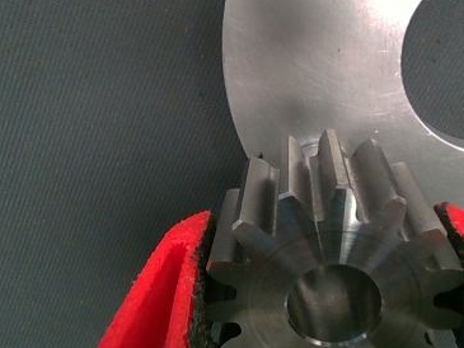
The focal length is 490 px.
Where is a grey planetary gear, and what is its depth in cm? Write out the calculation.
Location: (334, 255)
Edges: (209, 269), (459, 262)
Apparent span = √((459 − 209)² + (269 − 262)²) = 250 px
Real span ≈ 3.9 cm
Depth = focal length × real span ÷ apparent span = 490 × 3.9 ÷ 250 = 7.6 cm
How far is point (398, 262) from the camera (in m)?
0.077
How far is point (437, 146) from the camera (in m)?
0.120
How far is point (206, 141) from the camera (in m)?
0.127
